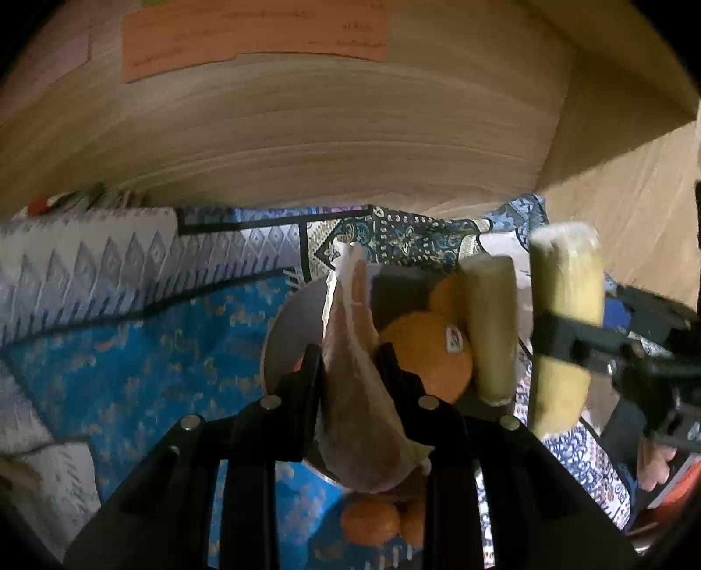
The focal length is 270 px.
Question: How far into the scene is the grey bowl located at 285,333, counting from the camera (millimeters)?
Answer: 194 mm

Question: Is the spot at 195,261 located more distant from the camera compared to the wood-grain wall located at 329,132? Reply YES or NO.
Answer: NO

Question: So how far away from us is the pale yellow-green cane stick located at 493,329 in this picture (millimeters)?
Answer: 142 mm

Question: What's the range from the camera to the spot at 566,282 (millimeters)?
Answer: 79 mm

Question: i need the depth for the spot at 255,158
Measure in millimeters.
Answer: 194 mm

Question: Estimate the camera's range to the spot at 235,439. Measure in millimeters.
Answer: 60 mm

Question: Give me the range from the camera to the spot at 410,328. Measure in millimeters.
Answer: 156 mm

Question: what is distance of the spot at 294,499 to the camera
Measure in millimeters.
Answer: 126 mm

